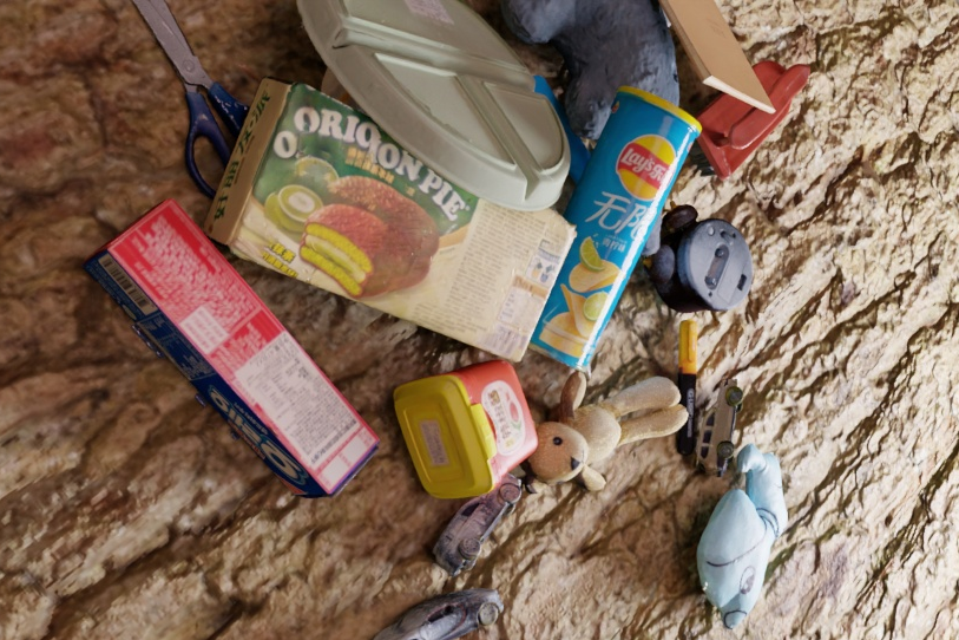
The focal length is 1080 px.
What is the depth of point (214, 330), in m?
0.673
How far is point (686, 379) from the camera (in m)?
0.974
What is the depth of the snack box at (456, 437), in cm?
80.1
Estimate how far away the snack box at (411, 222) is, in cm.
74.7
